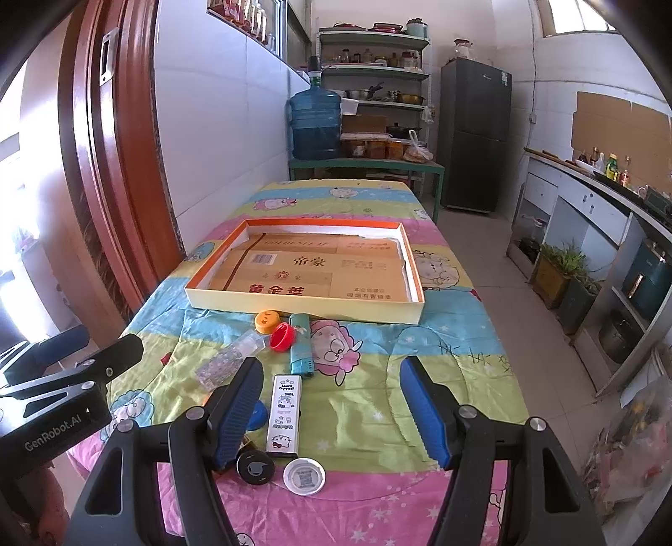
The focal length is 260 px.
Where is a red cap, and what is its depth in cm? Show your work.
Position in the image: (283, 336)
Edge pixels: (274, 350), (290, 326)
Size in pixels = √((290 - 274)² + (350 - 326)²) = 29 px
True size ≈ 3.0 cm
Depth = focal length · true size / size in pixels = 260 · 3.0 / 29 = 26.9 cm
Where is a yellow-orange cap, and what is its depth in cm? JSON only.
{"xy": [267, 321], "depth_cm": 28.1}
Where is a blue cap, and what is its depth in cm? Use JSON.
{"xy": [260, 416], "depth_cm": 19.3}
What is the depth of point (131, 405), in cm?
19.0
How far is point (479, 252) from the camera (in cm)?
149.9
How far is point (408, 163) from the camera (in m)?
1.15
